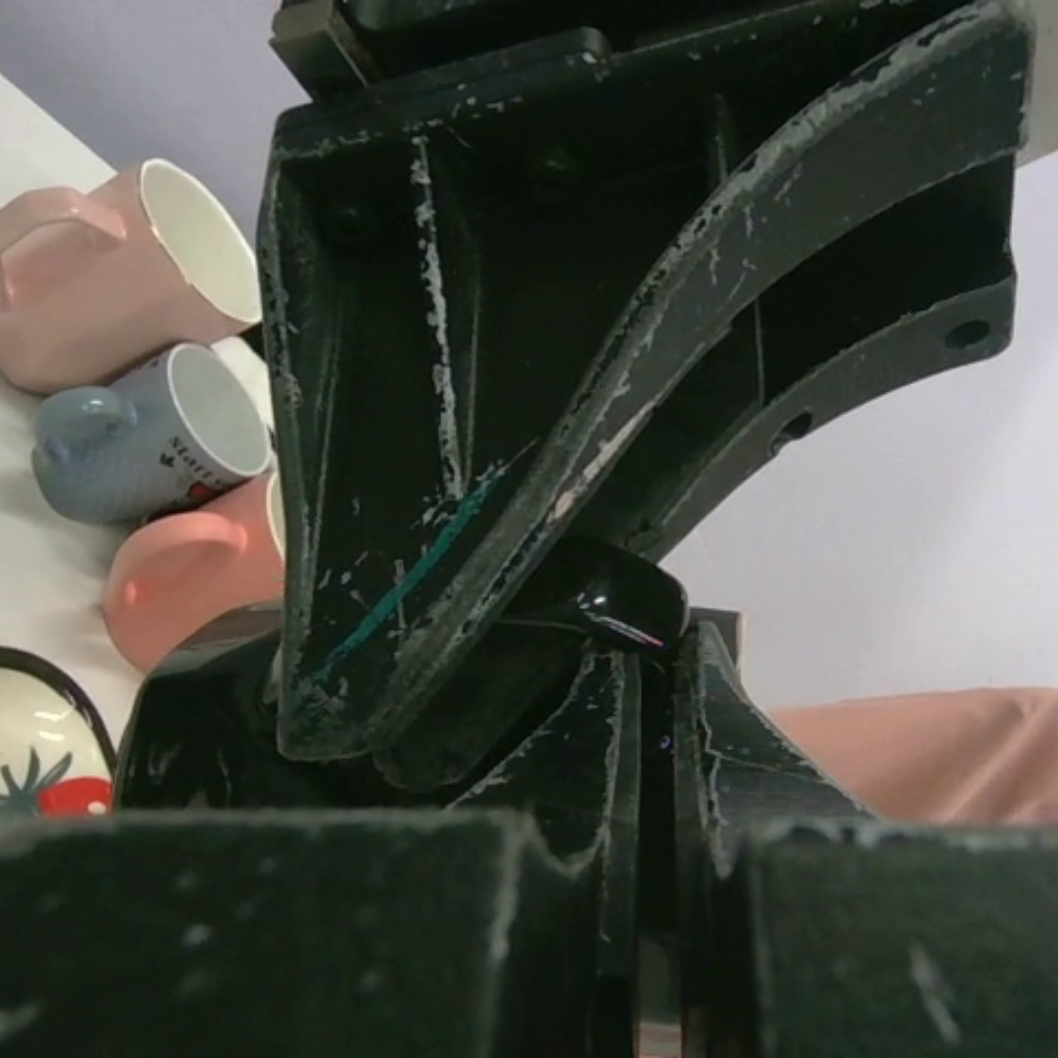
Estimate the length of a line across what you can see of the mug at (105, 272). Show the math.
True span ~ 7.6 cm
Edges: (86, 195), (128, 364)
Span in the image = sqrt((128 - 86)**2 + (364 - 195)**2) = 174 px
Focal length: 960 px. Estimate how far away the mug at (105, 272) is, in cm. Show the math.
Distance from the camera = focal length * true span / span in the image = 960 * 7.6 / 174 = 41.9 cm
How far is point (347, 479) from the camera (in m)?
0.127
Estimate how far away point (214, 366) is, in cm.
46.0
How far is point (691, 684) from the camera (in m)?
0.113
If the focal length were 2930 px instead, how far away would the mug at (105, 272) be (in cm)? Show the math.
Distance from the camera = focal length * true span / span in the image = 2930 * 7.6 / 174 = 128.0 cm
